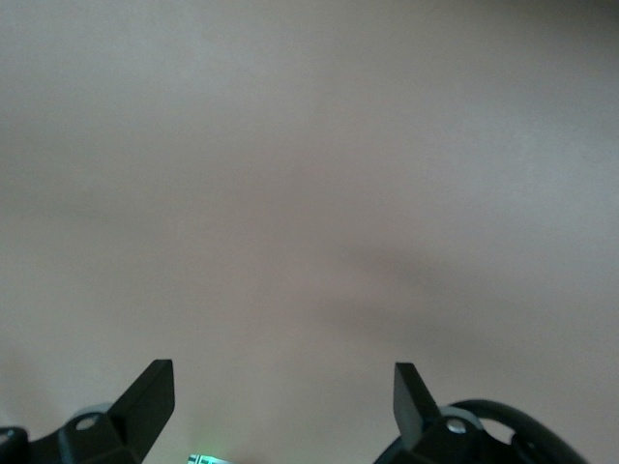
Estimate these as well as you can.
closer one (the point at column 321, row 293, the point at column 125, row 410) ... the point at column 125, row 410
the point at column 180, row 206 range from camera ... 541 mm
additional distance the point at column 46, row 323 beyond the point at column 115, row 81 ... 86 mm
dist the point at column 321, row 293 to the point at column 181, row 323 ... 226 mm
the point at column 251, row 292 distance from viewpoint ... 574 mm
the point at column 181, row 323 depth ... 586 mm
